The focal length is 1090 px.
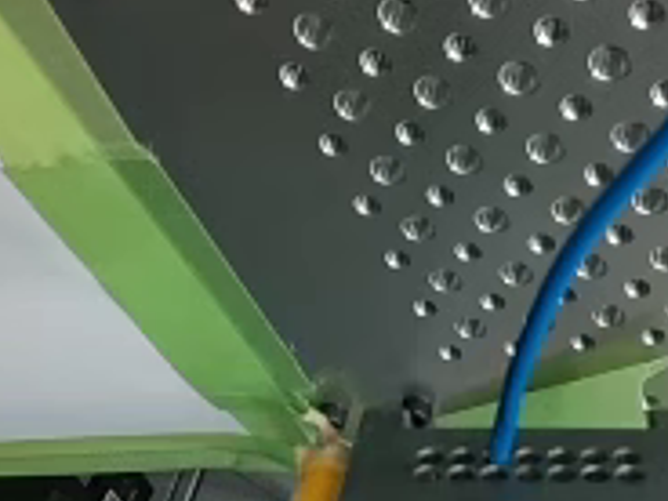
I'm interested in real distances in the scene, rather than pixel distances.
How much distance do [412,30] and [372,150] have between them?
0.037 metres

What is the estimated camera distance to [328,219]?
11.21 inches

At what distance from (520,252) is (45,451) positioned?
232 millimetres

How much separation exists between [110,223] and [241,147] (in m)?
0.053

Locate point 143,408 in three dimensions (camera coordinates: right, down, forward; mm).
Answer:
(-64, 54, 385)

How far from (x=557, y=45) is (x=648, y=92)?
22 mm

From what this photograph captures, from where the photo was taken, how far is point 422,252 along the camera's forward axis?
285 mm

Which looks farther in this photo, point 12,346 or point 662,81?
point 12,346

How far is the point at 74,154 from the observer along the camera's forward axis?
0.954 ft

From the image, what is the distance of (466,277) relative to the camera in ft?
0.944

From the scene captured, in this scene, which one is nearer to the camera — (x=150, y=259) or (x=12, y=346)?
(x=150, y=259)

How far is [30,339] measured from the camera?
0.366 metres

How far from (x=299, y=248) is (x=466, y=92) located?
7.5 cm

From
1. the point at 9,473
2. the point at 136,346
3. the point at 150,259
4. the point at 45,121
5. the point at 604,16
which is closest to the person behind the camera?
the point at 604,16

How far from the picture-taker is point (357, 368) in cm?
33.1

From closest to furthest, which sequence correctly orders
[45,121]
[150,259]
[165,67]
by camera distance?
[165,67] → [45,121] → [150,259]

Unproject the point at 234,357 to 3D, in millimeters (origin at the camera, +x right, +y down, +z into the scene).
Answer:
(-30, 33, 343)

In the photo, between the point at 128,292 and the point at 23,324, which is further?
the point at 23,324

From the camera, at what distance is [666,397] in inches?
11.89

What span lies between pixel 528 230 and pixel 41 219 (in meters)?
0.135

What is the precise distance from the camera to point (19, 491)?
891mm

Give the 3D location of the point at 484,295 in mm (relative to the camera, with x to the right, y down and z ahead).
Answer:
(40, 12, 291)

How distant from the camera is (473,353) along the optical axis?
1.022 ft
